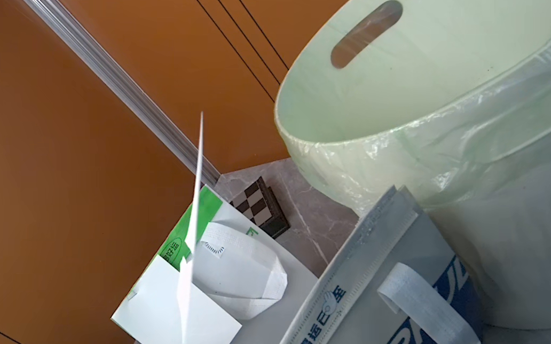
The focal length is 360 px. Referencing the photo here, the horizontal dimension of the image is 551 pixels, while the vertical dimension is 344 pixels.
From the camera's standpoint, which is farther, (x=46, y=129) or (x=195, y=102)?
(x=195, y=102)

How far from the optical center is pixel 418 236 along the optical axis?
0.292 metres

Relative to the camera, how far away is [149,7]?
737 mm

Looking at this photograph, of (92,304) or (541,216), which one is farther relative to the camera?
(92,304)

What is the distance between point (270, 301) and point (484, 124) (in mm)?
291

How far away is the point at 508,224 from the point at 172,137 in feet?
2.733

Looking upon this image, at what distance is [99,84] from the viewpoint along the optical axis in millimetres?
872

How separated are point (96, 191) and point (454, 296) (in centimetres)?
76.9

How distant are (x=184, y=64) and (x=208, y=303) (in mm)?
571

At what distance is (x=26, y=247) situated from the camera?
2.220 ft

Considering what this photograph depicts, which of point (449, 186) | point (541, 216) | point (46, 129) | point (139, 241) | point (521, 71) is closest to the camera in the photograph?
point (521, 71)

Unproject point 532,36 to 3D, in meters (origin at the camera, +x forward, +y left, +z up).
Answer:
(0.458, -0.246, 0.123)

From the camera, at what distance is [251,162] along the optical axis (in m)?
1.007

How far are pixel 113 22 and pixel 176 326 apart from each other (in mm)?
683

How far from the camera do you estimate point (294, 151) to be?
1.144 feet

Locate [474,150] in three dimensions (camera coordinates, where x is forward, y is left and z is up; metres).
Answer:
(0.274, -0.120, 0.010)

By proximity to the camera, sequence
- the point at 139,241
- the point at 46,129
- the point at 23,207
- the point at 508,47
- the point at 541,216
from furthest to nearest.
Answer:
1. the point at 139,241
2. the point at 46,129
3. the point at 23,207
4. the point at 508,47
5. the point at 541,216

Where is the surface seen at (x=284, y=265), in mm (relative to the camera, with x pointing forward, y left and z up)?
(486, -8, -116)

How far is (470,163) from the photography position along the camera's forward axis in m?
0.279

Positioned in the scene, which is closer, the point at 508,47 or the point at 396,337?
the point at 396,337

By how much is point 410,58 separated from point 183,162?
0.690 m

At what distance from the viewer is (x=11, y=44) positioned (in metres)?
0.721

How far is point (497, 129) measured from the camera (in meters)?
0.267
